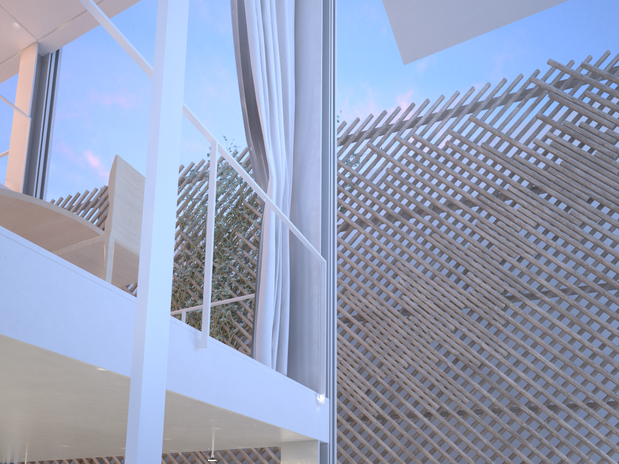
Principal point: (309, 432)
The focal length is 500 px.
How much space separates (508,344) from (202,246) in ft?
9.24

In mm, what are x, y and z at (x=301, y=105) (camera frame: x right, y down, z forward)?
(-30, -1301, 1982)

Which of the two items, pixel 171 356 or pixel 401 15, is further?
pixel 401 15

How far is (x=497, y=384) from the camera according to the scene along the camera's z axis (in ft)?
10.7

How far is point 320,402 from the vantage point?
1.73 meters

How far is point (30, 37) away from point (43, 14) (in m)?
0.20

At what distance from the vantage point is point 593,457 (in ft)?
13.0

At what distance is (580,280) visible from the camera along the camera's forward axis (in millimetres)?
3221

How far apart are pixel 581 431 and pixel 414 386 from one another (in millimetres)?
1612

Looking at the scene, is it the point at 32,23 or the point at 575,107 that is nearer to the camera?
the point at 32,23

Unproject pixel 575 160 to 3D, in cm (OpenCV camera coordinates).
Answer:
(178, -182, 333)

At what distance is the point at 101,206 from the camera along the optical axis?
490cm

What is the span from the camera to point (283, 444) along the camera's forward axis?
1.78m

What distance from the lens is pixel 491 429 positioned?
127 inches

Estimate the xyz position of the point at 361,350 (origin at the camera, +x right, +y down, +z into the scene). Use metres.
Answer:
(0.52, -0.82, 5.01)

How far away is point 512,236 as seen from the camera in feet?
11.1

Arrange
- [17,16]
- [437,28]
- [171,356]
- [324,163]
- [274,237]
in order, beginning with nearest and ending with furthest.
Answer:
[171,356], [274,237], [324,163], [17,16], [437,28]

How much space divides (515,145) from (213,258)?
7.96ft

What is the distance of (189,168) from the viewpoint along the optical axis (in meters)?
4.56

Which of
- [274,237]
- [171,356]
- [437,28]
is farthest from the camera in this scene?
[437,28]

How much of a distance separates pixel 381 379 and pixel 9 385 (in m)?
2.77

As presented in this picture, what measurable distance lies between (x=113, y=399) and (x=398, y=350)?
2.67m

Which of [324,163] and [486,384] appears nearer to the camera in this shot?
[324,163]
